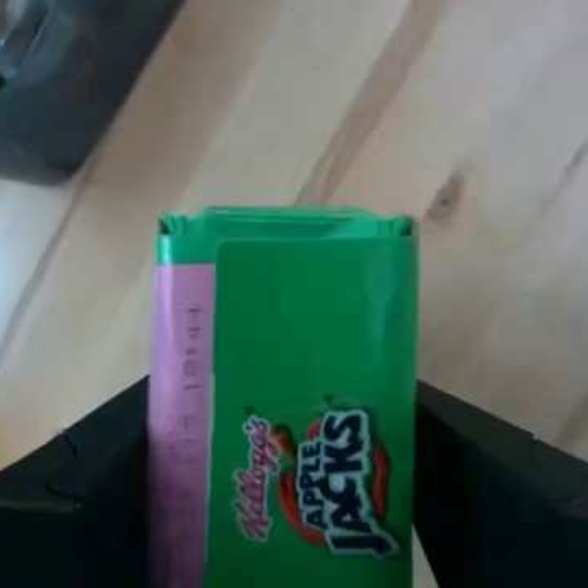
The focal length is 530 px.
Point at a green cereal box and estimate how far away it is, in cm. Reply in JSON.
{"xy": [285, 329], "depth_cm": 7.5}
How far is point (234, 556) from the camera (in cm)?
7.5
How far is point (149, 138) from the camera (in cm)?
22.8
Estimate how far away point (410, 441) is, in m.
0.074
